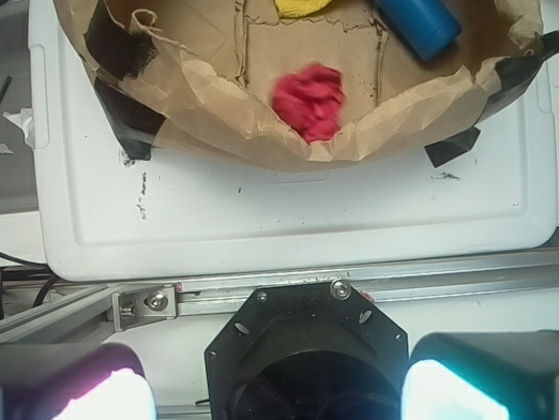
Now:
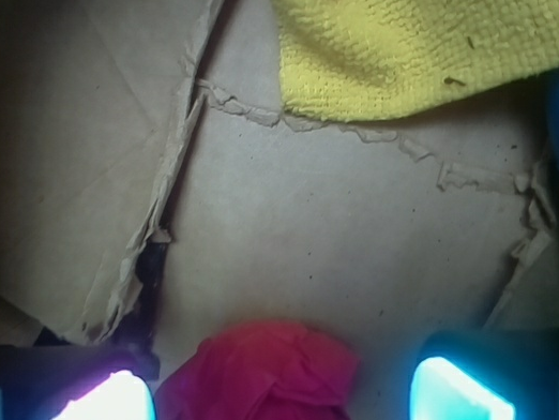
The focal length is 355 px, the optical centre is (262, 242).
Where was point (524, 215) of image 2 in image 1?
[377, 32]
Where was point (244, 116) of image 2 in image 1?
[264, 23]
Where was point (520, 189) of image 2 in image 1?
[372, 22]
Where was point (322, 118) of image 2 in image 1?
[296, 16]
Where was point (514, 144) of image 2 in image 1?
[364, 9]
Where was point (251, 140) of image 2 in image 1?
[269, 32]
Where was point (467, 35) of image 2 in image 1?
out of view
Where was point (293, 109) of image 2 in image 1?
[284, 14]
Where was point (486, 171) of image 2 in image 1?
[359, 21]
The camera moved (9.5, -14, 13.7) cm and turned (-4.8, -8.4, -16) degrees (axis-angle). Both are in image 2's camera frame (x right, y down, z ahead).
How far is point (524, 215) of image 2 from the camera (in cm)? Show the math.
Match in image 1: (377, 32)
Lens distortion: too large to triangulate
Depth ≈ 9.6 cm
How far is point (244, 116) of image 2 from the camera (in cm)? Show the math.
Match in image 1: (264, 23)
Lens distortion: too large to triangulate
Depth ≈ 11.1 cm
